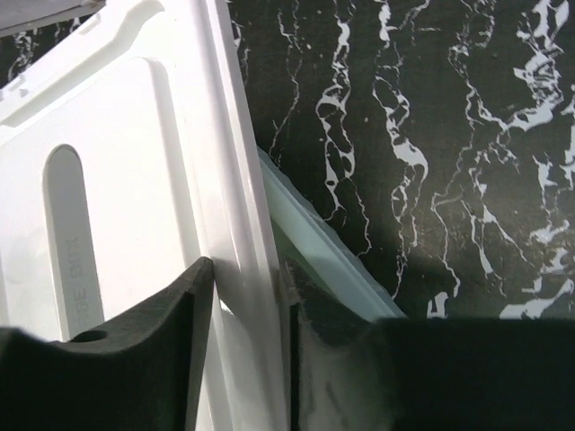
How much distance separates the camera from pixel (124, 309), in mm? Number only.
190

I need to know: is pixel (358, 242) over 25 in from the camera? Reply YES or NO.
NO

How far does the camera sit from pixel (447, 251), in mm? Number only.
283

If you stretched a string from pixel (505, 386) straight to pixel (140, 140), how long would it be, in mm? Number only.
183

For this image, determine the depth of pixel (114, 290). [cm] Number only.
19.3

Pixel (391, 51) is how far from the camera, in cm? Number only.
30.8

